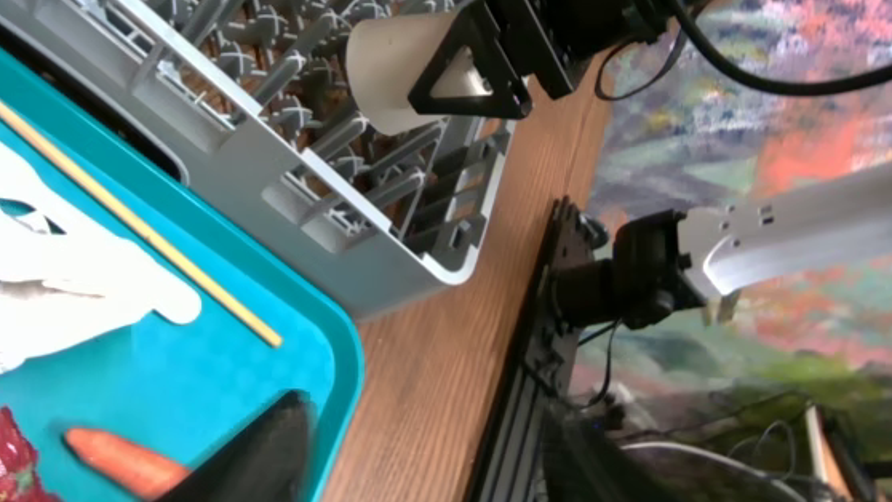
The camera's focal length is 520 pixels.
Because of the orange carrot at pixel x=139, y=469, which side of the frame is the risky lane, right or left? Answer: Left.
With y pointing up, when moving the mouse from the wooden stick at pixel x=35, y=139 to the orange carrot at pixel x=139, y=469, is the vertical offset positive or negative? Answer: Negative.
